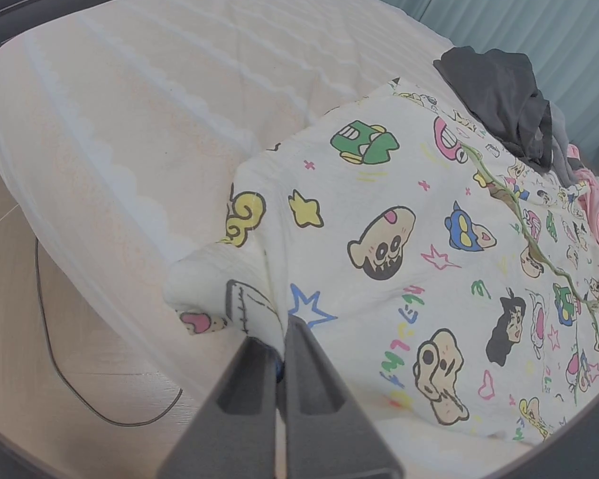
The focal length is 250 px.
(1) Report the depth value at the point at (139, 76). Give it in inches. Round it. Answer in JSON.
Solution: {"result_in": 6}
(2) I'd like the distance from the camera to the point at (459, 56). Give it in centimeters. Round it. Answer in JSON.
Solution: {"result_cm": 38}
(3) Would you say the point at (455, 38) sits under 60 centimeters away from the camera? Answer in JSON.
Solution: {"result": false}
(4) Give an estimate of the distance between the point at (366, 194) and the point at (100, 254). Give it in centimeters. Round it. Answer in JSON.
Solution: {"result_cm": 16}
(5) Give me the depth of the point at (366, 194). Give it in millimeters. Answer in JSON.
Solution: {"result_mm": 139}
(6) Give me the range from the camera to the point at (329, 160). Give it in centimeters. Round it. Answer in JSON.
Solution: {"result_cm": 14}
